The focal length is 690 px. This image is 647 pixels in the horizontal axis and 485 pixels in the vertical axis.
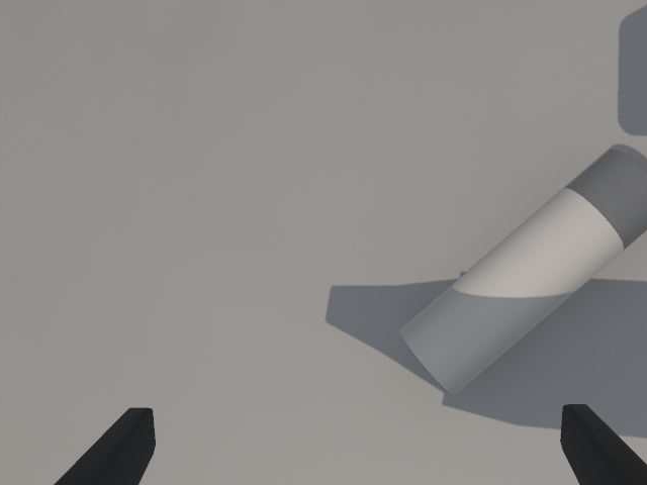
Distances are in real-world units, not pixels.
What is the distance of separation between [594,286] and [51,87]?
0.183m

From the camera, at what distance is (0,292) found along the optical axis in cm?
22.6

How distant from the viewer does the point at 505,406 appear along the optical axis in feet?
0.579

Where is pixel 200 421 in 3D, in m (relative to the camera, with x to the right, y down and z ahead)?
(-0.035, 0.051, 0.198)

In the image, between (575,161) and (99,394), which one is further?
(99,394)

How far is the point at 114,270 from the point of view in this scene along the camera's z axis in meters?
0.216

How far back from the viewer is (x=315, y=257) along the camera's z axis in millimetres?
199

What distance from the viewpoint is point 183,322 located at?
0.206 m

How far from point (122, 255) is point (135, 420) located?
0.357ft

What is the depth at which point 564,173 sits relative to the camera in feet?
0.605

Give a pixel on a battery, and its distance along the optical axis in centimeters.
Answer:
(535, 269), 16.1 centimeters

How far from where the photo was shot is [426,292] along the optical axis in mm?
188

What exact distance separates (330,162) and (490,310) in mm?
69

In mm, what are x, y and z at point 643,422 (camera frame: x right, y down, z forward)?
(79, 44, 167)

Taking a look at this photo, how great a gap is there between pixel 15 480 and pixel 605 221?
0.181m

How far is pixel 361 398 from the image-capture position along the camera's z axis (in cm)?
18.7

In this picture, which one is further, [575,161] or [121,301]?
[121,301]
